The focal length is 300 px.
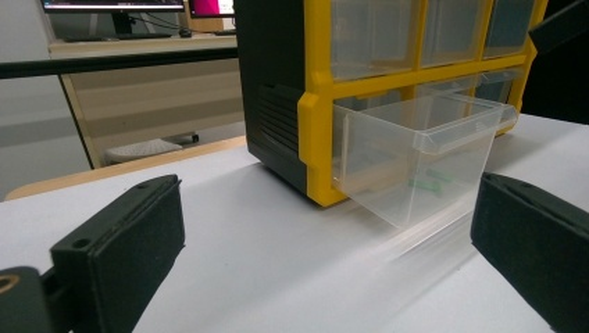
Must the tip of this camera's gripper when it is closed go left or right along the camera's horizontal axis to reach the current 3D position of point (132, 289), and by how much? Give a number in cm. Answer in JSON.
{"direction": "left", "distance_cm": 4.4}

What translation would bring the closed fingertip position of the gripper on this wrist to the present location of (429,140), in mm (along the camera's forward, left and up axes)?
(76, -75, 24)

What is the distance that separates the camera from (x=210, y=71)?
1.349 meters

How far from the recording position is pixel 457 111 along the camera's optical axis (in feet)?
0.921

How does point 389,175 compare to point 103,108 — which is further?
point 103,108

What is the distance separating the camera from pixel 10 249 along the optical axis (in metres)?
0.255

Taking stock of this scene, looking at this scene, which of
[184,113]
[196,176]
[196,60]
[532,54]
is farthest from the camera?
[184,113]

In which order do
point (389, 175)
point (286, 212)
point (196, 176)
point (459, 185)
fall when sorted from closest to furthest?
point (389, 175) → point (459, 185) → point (286, 212) → point (196, 176)

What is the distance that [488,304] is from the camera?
19.5cm

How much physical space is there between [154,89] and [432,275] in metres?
1.307

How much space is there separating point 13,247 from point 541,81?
117.3cm

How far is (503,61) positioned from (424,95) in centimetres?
16.5

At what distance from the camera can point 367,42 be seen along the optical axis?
0.268 metres

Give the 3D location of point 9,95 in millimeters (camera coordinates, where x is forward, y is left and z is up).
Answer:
(1042, 993, 250)

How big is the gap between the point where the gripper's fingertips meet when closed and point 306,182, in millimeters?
175

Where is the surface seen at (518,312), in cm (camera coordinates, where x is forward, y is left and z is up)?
(18.9, -14.2, -9.2)

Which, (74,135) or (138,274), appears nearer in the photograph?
(138,274)

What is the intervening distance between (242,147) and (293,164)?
0.175m

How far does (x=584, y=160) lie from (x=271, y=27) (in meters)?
0.414

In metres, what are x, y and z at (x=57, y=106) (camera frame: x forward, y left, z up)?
(1.116, 0.885, 0.227)

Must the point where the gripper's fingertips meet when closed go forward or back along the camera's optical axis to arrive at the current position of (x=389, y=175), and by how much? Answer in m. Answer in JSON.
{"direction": "forward", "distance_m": 0.112}

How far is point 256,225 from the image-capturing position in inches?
11.08

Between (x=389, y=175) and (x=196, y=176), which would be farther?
(x=196, y=176)

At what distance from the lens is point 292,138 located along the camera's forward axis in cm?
28.7

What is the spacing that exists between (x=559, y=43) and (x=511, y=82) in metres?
0.218

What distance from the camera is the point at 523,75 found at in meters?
0.433

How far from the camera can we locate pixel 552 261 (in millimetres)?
69
